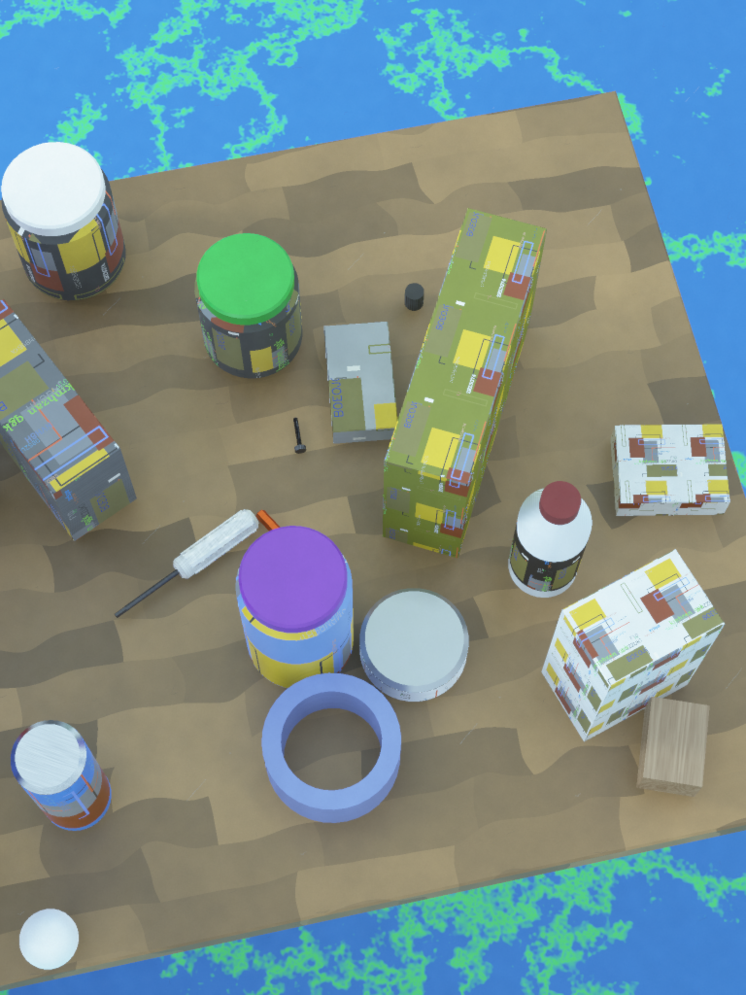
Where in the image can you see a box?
(629, 644)

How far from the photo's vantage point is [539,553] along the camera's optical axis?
1.288 meters

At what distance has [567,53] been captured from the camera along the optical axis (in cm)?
245.6

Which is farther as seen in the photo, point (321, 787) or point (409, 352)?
point (409, 352)

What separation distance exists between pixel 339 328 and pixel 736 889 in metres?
0.945

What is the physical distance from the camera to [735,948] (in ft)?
6.495

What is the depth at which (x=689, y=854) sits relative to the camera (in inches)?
79.56

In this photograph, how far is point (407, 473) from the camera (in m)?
1.258

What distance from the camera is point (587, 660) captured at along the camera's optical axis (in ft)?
3.964

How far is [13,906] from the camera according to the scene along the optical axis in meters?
1.280

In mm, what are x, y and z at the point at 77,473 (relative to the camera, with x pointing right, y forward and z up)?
(-226, 1302, 18)

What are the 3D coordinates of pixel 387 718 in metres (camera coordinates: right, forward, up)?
(0.011, 1.287, -0.167)

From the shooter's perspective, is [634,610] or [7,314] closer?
[634,610]

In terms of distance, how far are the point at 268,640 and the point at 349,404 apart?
0.260m

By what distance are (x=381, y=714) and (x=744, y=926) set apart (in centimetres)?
88.8

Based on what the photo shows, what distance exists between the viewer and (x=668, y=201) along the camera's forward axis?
236.3 cm

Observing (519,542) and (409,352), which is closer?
(519,542)

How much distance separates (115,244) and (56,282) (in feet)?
0.193
